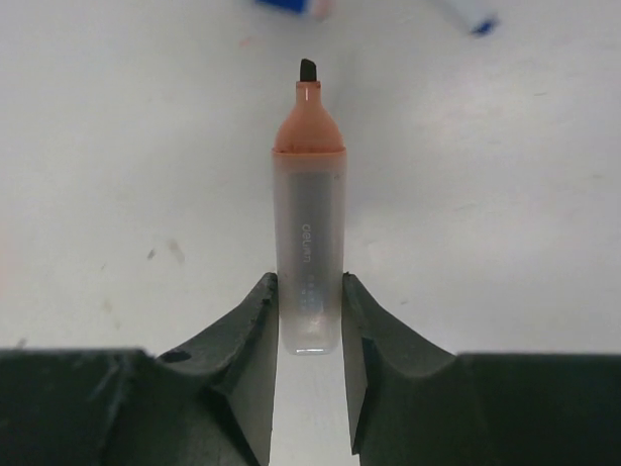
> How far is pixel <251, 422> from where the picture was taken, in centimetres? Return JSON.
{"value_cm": 7.5}
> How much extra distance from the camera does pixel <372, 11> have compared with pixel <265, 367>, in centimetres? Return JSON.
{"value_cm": 7.4}
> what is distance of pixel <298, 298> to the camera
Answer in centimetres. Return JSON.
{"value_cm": 14.0}
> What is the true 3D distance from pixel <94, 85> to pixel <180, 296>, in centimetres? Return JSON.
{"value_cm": 12.3}
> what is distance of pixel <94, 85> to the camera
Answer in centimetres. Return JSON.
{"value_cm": 19.9}
